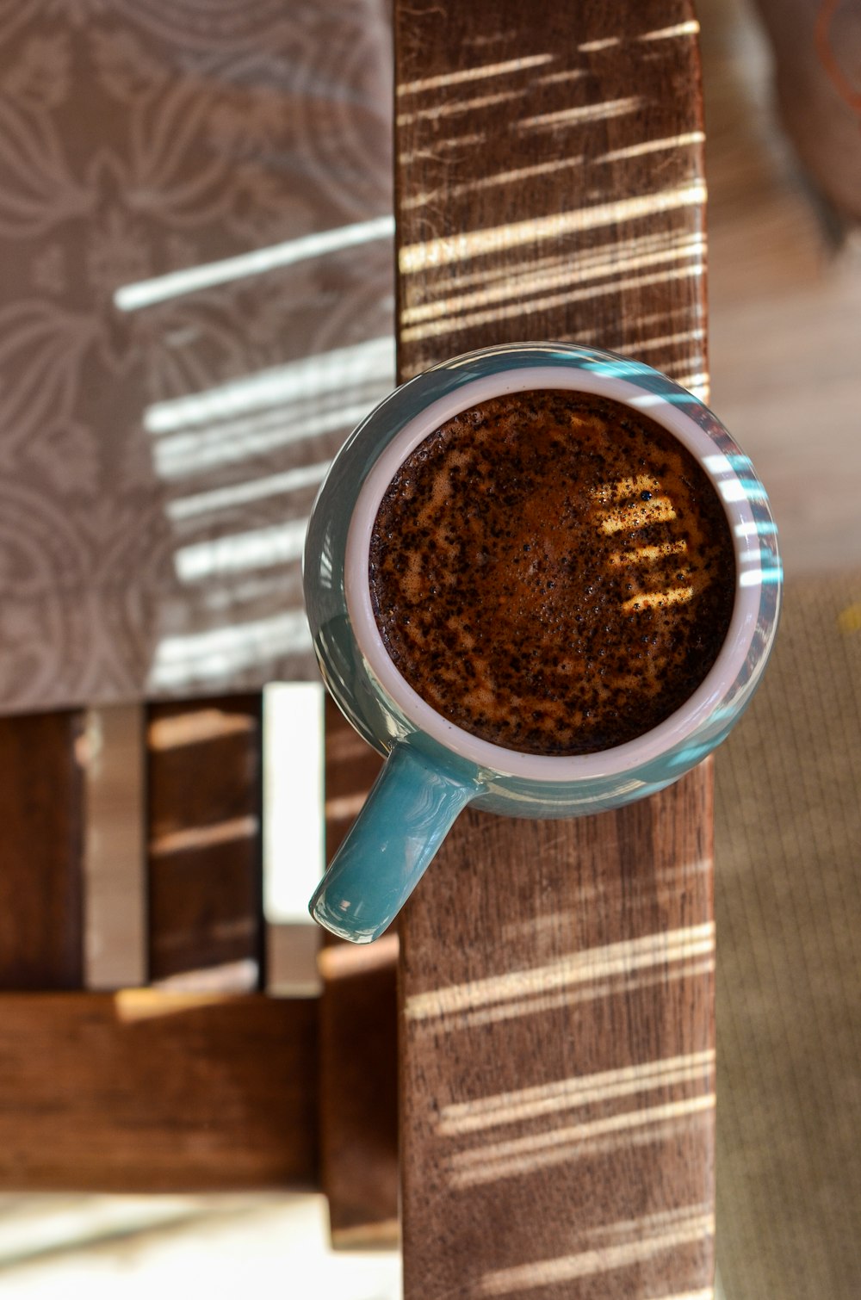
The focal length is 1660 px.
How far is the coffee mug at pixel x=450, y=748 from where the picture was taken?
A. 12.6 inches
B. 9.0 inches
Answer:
A
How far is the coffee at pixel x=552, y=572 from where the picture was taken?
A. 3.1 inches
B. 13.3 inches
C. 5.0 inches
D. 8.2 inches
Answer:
B
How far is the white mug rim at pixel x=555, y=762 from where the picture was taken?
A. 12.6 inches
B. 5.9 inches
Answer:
A
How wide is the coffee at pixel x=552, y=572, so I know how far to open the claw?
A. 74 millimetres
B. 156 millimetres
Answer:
A
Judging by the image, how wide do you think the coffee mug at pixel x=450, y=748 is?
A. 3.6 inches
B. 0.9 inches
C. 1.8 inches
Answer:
A
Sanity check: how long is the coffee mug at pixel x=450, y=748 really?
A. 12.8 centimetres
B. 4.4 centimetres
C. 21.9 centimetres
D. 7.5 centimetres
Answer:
A
